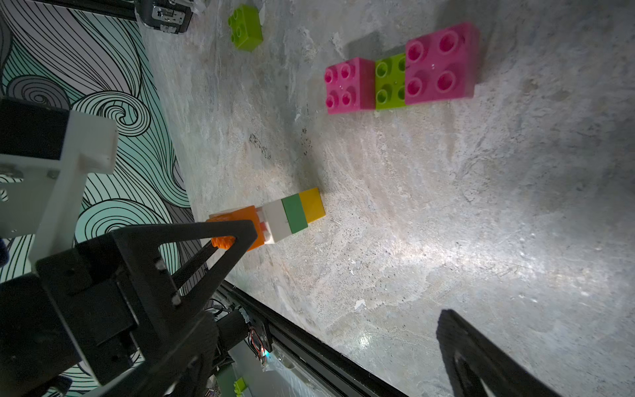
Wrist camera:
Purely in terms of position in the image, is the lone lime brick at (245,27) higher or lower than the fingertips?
In the image, the lone lime brick at (245,27) appears higher than the fingertips.
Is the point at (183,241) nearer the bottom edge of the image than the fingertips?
No.
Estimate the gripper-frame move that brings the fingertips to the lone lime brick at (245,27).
The move is 8.8 cm left, 13.2 cm up and 23.1 cm forward.
